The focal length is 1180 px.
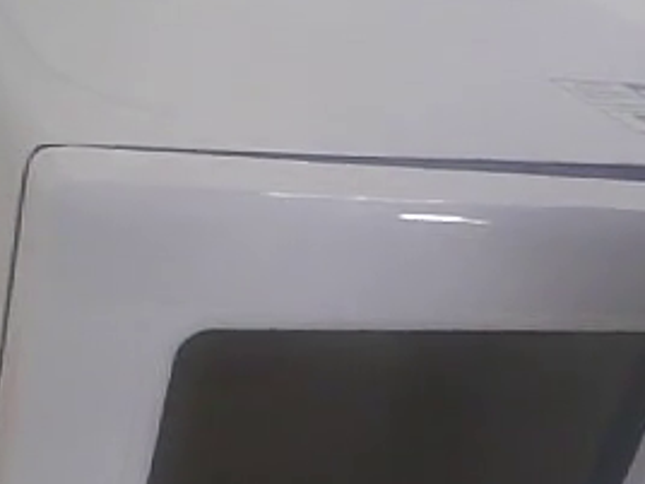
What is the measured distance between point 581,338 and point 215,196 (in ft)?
0.592

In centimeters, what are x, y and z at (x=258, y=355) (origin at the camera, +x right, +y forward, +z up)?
(-2.2, 41.6, -4.0)

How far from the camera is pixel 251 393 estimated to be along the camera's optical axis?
1.396 ft

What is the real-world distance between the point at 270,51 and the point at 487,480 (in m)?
0.204

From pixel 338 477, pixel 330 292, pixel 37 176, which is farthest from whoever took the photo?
pixel 338 477

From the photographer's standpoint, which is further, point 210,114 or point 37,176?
point 210,114

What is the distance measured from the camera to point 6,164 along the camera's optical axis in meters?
0.385

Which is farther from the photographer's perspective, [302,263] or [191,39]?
[191,39]

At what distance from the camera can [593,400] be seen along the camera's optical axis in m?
0.504

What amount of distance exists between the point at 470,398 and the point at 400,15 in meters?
0.229

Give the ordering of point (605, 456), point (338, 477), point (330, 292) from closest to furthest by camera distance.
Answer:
point (330, 292) < point (338, 477) < point (605, 456)

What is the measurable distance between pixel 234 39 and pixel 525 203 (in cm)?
15.5

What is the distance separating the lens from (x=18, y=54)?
0.434m

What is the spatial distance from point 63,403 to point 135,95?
0.114 metres

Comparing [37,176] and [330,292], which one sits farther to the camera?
[330,292]

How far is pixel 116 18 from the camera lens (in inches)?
19.77

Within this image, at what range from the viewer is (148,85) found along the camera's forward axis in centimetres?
43.4

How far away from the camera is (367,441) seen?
0.465 m

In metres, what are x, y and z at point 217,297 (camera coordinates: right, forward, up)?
(-0.035, 0.391, -0.018)

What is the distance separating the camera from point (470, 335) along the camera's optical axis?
1.494 feet

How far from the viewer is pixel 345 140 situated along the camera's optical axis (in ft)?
1.412

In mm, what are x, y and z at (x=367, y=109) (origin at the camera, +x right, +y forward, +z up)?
(17, 469, 51)

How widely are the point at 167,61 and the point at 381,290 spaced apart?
12.7 centimetres
